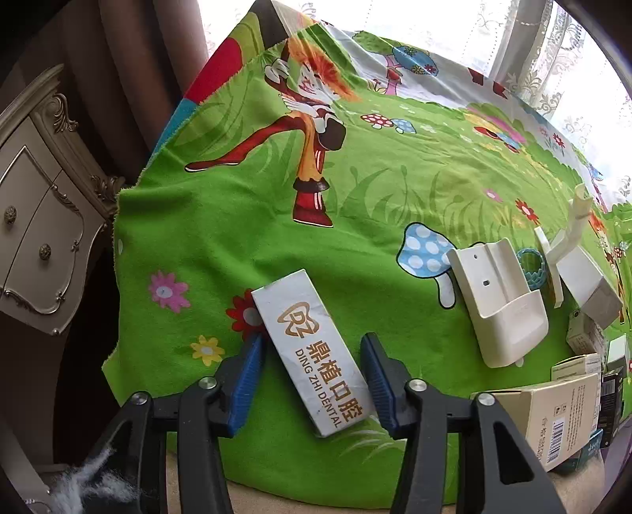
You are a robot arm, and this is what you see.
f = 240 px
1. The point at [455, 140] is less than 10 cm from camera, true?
No
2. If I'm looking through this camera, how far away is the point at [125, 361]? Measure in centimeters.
The distance between the lens and the point at [125, 361] is 10.0 cm.
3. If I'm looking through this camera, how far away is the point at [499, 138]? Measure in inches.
In this image, the depth of the point at [499, 138] is roughly 10.2 in.
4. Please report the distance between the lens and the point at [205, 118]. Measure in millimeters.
The camera is separated from the point at [205, 118] by 132 mm.
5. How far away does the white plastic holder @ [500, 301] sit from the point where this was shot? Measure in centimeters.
Looking through the camera, the white plastic holder @ [500, 301] is about 13.5 cm away.
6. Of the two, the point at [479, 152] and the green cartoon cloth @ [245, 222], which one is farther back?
In terms of distance to the camera, between the point at [479, 152] and the green cartoon cloth @ [245, 222] the larger belongs to the point at [479, 152].
